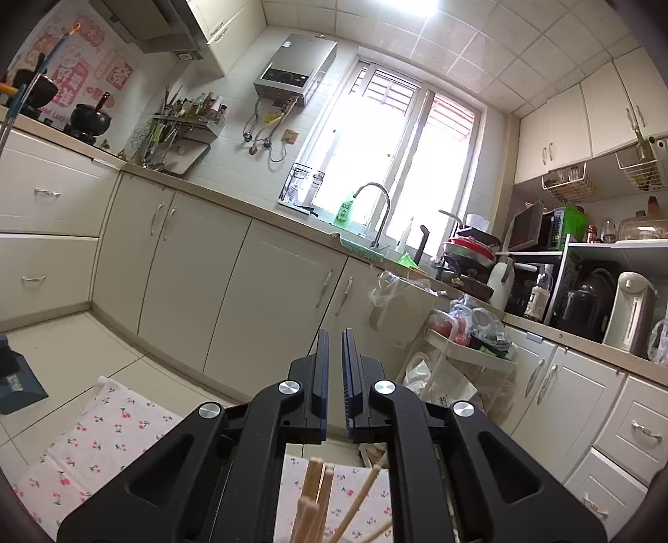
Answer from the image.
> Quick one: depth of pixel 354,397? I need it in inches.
Estimated at 3.1 inches.
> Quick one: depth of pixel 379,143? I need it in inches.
Estimated at 61.8 inches.
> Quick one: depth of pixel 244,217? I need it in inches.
Estimated at 34.8 inches.
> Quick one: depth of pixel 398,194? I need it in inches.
Estimated at 61.3 inches.
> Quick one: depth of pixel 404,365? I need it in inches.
Estimated at 34.1 inches.
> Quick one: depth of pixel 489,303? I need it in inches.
Estimated at 40.7 inches.
